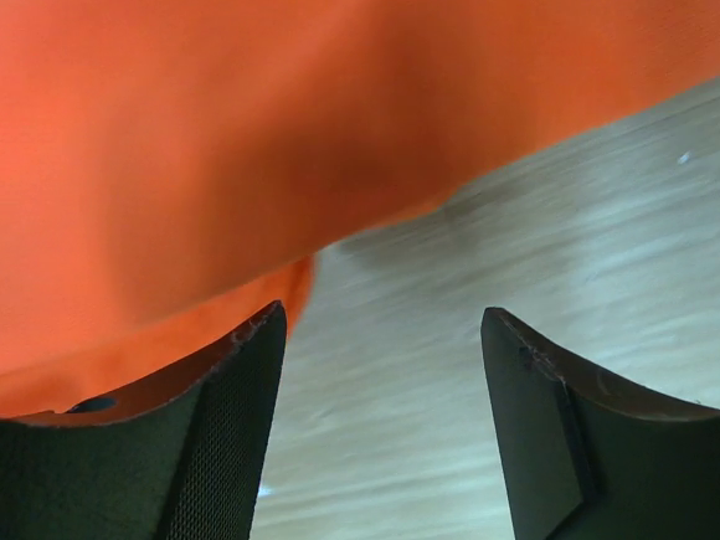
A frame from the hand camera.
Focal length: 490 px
### What is the remaining forward travel for the fingers to reach the orange cloth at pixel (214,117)?
A) 5.4 centimeters B) 2.8 centimeters
A

### How far is the orange cloth laterally from where the fingertips are?
A) 5.6 centimeters left B) 5.6 centimeters right
A

